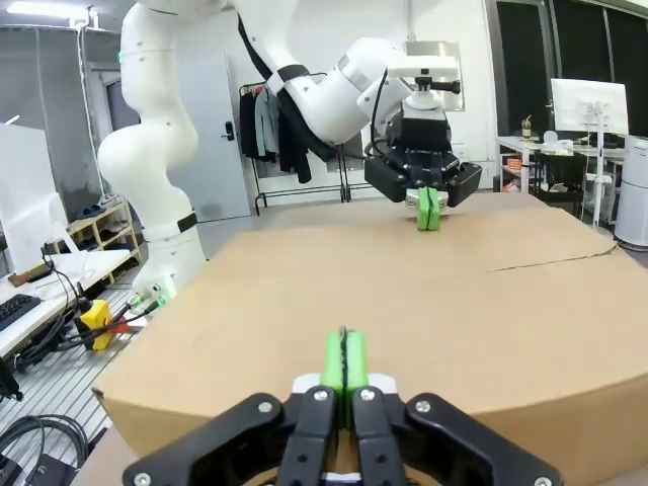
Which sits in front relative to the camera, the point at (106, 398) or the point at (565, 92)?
The point at (106, 398).

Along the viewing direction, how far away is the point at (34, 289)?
0.78 metres.

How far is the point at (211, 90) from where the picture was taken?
3.58 metres.

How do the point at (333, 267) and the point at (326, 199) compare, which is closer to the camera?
The point at (333, 267).

